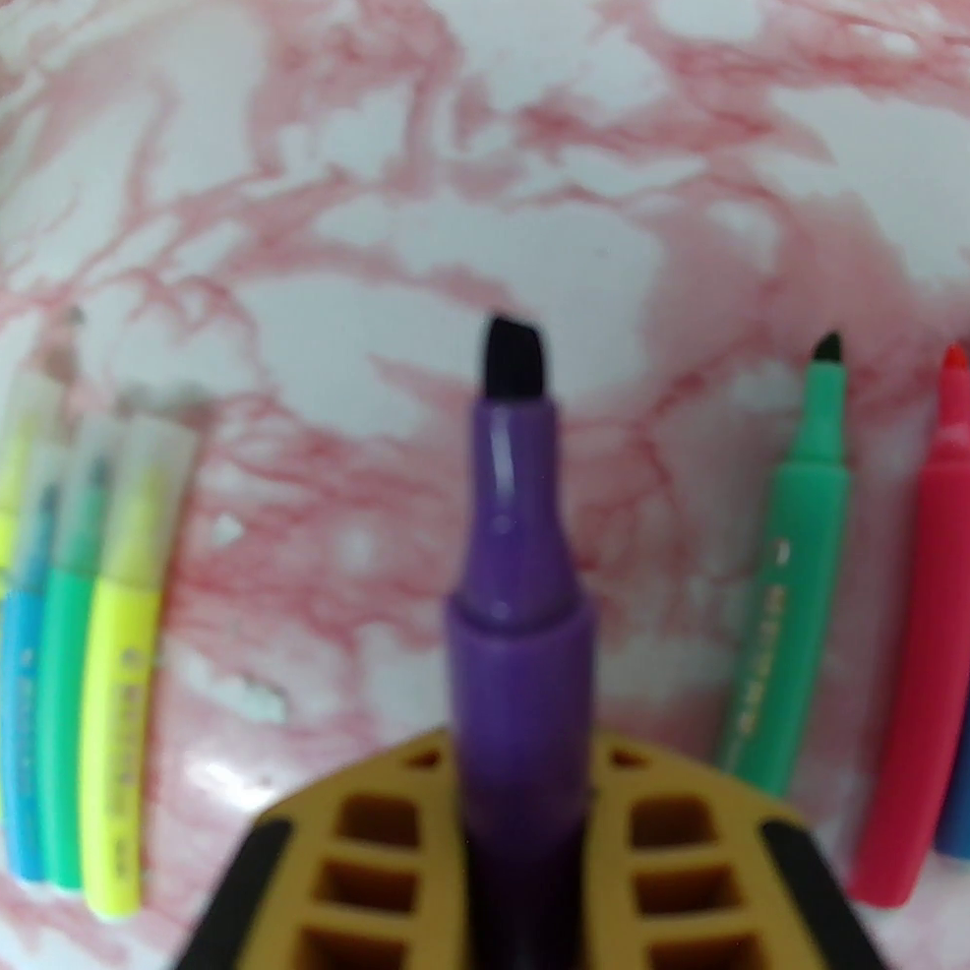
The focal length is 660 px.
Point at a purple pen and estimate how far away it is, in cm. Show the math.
Pixel: (520, 622)
Opposite edges: (448, 643), (594, 643)
Size in the image = 594 - 448 = 146 px
Real size ≈ 1.3 cm
Depth = focal length * real size / size in the image = 660 * 1.3 / 146 = 5.9 cm
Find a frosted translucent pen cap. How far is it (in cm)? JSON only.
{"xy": [158, 451], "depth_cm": 12.2}
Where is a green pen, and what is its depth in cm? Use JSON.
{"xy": [788, 618], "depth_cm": 10.3}
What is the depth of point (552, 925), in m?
0.060
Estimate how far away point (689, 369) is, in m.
0.123
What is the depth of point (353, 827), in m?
0.068
